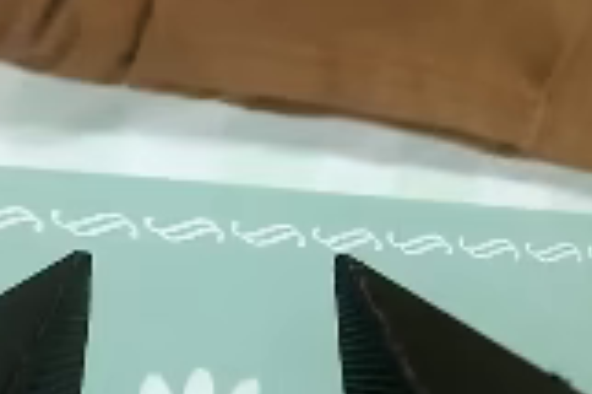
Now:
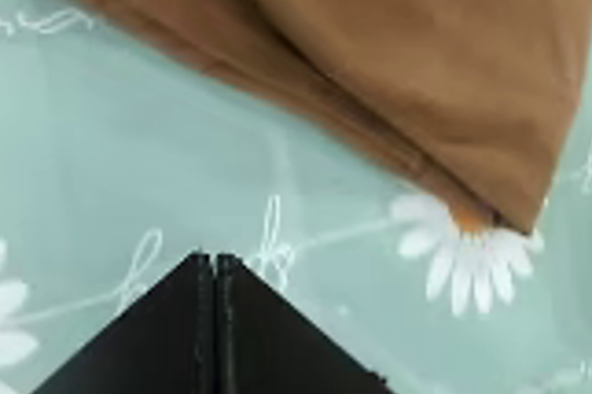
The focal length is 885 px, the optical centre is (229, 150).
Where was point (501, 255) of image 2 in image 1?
out of view
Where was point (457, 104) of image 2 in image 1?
out of view
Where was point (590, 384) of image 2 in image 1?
out of view
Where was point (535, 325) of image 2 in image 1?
out of view
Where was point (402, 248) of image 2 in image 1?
out of view
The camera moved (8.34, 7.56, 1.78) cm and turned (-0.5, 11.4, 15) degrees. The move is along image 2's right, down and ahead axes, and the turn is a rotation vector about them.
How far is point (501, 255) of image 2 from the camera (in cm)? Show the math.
In image 1: out of view, so can't triangulate
Depth ≈ 47.9 cm
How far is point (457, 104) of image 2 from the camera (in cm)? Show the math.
In image 1: out of view, so can't triangulate
Depth ≈ 43.9 cm
